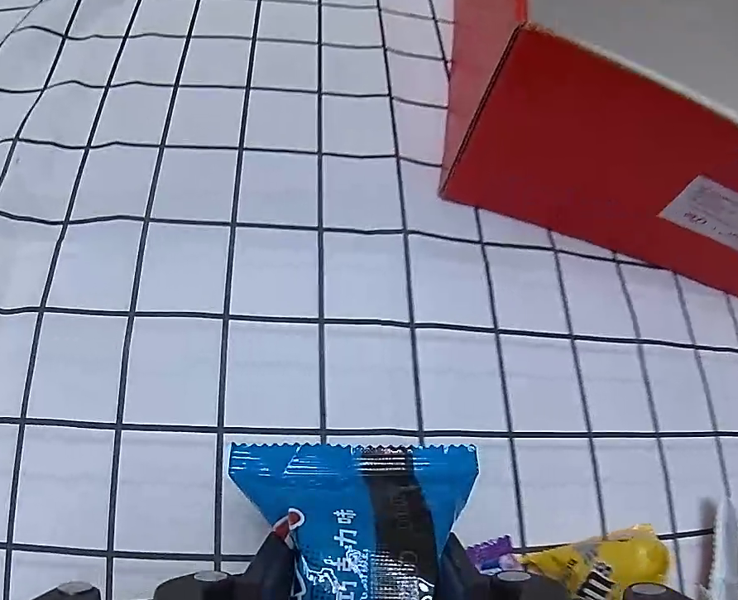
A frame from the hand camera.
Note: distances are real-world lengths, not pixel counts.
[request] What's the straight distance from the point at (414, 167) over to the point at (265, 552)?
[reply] 21.8 centimetres
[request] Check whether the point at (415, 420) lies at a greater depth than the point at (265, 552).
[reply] yes
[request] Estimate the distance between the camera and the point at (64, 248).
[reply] 24.0 centimetres
